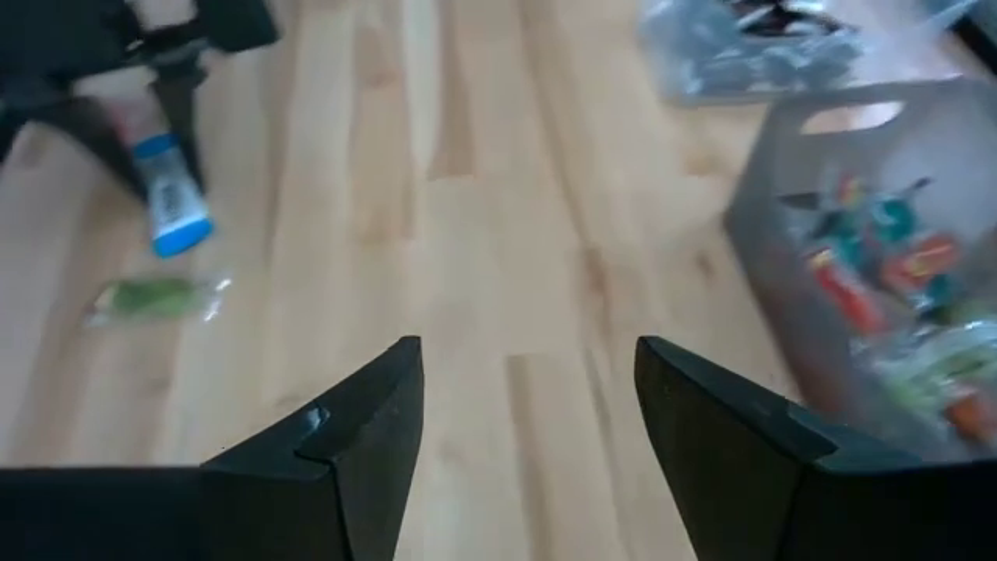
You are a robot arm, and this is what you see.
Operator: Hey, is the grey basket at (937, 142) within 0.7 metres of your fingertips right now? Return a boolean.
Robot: True
